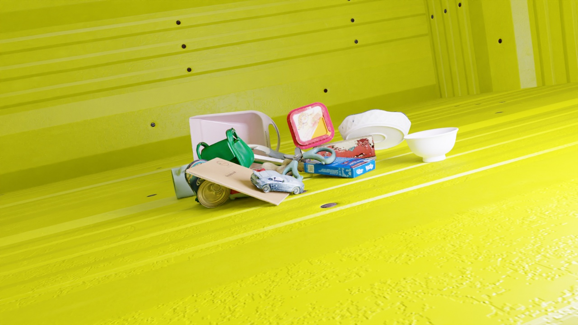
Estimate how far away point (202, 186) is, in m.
0.907
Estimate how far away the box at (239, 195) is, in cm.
103.0
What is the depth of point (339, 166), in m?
0.992
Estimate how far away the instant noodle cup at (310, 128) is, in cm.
117.7
